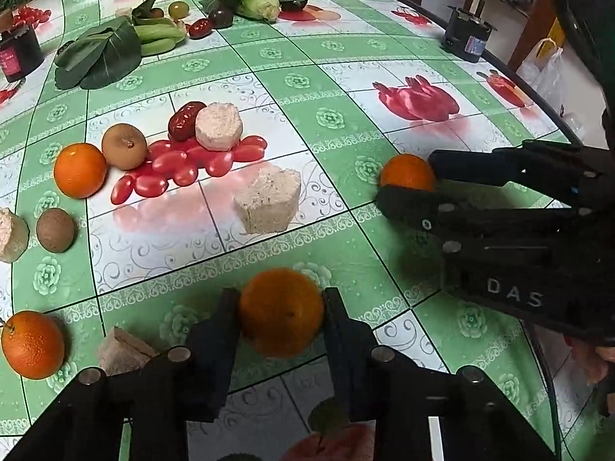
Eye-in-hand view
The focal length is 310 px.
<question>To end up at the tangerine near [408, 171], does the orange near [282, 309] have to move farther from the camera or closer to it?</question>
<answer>farther</answer>
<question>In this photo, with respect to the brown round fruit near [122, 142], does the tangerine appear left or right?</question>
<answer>right</answer>
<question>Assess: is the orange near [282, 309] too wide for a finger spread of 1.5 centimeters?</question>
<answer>yes</answer>
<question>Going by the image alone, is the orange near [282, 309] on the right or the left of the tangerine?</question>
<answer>left</answer>
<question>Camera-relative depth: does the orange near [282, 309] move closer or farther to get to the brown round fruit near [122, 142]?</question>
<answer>farther</answer>
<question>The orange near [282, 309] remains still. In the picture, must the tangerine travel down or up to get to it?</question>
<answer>down</answer>
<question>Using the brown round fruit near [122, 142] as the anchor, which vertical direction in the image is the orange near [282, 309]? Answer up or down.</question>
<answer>down</answer>
